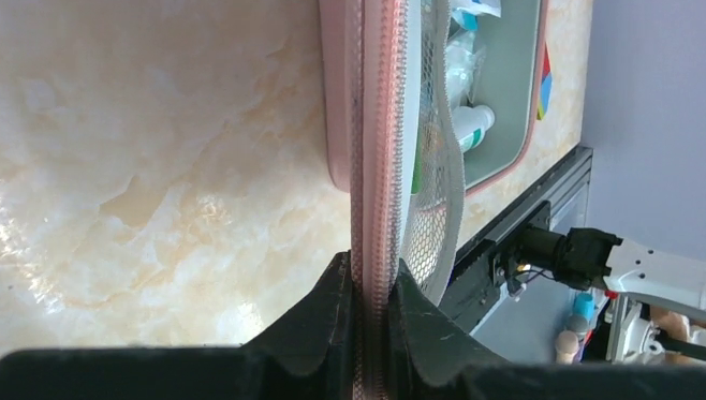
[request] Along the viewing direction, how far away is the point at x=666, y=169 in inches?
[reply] About 33.1 inches
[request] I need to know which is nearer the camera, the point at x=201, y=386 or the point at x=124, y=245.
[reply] The point at x=201, y=386
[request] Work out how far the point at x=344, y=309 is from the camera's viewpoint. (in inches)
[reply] About 3.9 inches
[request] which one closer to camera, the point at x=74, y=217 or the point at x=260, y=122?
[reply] The point at x=74, y=217
